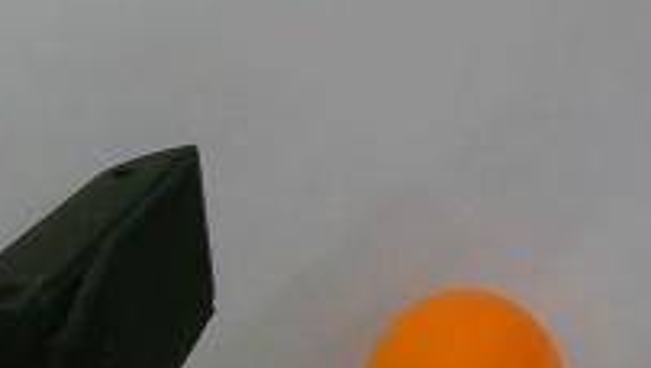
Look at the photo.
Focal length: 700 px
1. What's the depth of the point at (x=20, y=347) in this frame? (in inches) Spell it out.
three inches
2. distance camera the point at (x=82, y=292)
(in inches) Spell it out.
three inches
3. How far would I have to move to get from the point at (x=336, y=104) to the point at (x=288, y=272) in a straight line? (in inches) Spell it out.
two inches
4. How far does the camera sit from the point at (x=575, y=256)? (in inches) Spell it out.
seven inches
